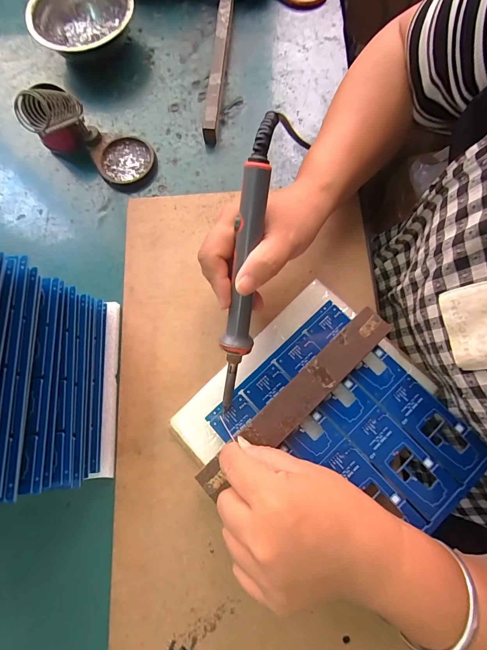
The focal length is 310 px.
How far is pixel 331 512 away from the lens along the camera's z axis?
7.23 inches

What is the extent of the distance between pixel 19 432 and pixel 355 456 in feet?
0.855

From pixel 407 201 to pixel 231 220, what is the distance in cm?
87.2

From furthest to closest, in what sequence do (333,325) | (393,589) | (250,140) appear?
1. (250,140)
2. (333,325)
3. (393,589)

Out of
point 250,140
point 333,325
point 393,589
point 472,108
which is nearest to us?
point 393,589

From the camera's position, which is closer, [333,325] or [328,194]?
[328,194]

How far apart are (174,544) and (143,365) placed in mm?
165

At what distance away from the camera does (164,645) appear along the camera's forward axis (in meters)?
0.261

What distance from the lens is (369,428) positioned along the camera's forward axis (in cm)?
27.4

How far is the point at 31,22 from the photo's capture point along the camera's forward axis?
14.64 inches

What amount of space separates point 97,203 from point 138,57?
0.212 meters

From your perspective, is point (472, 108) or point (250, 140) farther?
point (250, 140)

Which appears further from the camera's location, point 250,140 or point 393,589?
point 250,140

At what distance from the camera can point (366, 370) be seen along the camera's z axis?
285mm

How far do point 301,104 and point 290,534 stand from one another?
0.434 metres

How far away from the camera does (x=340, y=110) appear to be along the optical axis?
10.82 inches

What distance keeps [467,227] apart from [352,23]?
669mm

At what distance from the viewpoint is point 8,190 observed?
1.218 ft

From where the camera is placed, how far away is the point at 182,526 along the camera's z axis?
0.921ft

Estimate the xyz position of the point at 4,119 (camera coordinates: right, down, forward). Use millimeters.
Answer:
(-303, -261, 396)

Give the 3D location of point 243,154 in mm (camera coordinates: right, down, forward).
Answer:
(0, -203, 370)

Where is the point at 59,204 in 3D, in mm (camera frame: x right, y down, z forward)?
(-214, -140, 363)

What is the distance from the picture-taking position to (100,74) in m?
0.402
